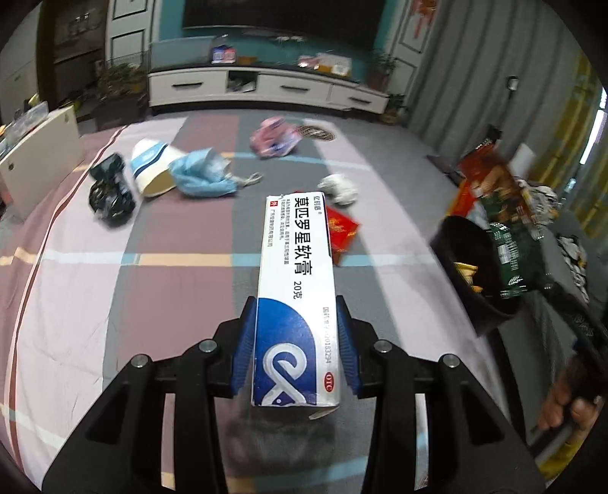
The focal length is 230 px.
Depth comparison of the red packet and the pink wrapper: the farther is the pink wrapper.
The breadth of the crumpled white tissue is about 5.4 cm.
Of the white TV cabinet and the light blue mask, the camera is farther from the white TV cabinet.
